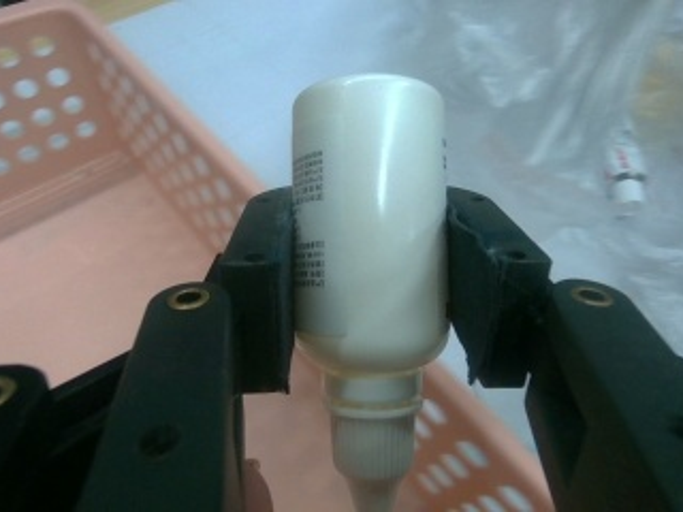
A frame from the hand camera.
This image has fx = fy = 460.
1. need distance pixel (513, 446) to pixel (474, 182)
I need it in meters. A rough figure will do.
0.19
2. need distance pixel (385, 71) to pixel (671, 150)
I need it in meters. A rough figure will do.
0.19
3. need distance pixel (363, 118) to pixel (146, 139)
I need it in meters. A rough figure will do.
0.17
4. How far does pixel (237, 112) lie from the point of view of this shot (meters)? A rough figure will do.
0.29
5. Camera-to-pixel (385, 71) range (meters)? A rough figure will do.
0.32
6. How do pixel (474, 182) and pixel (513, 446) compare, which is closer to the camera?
pixel (513, 446)
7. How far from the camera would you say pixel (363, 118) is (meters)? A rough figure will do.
0.08
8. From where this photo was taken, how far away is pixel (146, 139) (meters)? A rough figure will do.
0.22
